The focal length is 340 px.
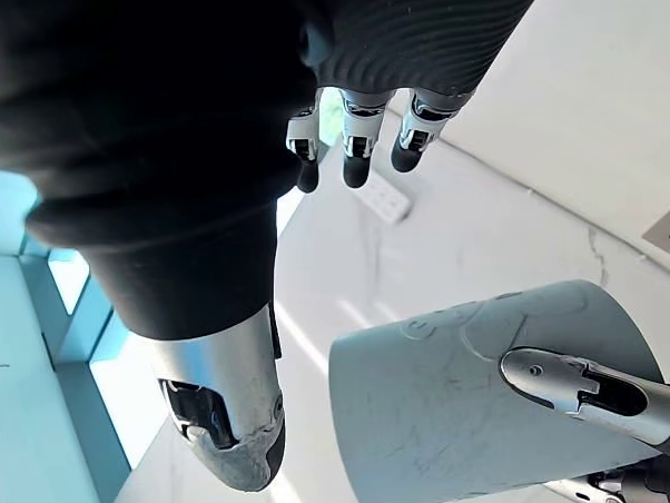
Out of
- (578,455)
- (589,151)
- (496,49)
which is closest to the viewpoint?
(496,49)

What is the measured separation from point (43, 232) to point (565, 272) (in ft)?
2.50

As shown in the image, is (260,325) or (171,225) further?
(260,325)

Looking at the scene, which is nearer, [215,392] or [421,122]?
[215,392]

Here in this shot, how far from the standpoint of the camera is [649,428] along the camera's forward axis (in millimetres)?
118

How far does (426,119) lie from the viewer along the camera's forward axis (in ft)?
0.49

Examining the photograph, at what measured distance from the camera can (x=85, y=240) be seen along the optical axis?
0.166 ft

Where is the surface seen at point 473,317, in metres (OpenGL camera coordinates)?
(0.061, -0.029, -0.151)

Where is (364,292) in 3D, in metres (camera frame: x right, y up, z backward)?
(0.072, -0.101, -0.841)

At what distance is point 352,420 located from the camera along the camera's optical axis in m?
0.16

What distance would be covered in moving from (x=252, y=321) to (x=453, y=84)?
9.2 cm

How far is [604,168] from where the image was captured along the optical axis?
433mm

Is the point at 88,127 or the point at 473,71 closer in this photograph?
the point at 88,127

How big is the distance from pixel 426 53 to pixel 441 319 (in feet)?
0.38

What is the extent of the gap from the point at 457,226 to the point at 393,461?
0.67 meters

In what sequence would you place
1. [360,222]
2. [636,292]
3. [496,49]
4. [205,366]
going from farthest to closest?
[360,222]
[636,292]
[496,49]
[205,366]

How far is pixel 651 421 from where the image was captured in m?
0.12

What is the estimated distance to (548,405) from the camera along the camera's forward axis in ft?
0.45

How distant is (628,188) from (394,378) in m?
0.47

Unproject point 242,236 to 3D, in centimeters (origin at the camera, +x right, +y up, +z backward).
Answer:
(-1.6, 0.3, -5.7)

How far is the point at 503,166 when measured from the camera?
2.156ft

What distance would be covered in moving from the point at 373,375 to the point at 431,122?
0.384ft

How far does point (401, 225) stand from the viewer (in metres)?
0.81
